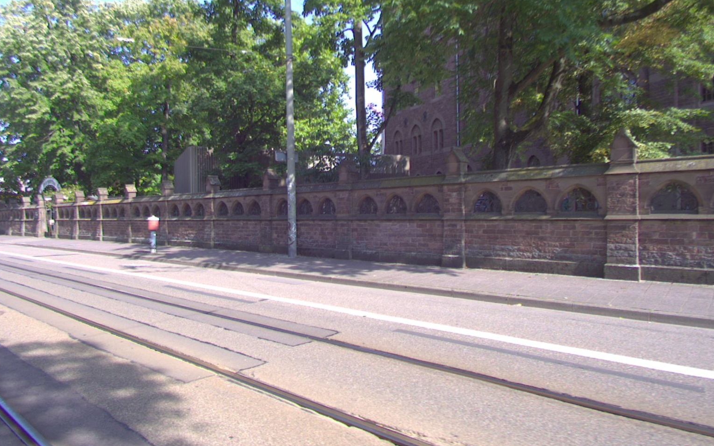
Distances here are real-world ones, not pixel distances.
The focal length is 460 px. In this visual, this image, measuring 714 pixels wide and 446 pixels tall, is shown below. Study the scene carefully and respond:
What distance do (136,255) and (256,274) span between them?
773 cm

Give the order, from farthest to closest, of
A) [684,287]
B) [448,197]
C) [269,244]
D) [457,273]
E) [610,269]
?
1. [269,244]
2. [448,197]
3. [457,273]
4. [610,269]
5. [684,287]

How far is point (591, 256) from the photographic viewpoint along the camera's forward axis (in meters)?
9.73

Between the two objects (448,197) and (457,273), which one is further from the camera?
(448,197)

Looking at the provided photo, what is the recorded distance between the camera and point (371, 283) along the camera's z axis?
32.4 feet

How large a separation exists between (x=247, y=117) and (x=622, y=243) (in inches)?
657

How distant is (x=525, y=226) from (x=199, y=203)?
42.4 feet

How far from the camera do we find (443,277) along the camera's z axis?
9.83 metres

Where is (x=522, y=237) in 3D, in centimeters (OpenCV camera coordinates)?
(361, 31, 1054)

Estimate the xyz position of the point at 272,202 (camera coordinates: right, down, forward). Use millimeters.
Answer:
(-2916, -703, 15696)

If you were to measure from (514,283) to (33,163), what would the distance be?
141 feet

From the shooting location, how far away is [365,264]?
12554 mm

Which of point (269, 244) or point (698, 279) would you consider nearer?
point (698, 279)

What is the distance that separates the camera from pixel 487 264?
11.0 m

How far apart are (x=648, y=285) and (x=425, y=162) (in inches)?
1155

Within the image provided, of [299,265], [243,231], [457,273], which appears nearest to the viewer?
[457,273]

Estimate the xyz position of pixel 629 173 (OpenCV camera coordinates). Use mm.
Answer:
(5155, -920, 9211)

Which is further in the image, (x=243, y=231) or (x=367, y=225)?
(x=243, y=231)

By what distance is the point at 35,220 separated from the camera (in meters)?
31.8

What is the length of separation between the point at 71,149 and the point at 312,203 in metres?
26.5

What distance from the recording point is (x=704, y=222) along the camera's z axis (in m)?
8.64

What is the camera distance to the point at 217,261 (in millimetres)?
14482

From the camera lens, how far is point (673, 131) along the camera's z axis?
1692cm
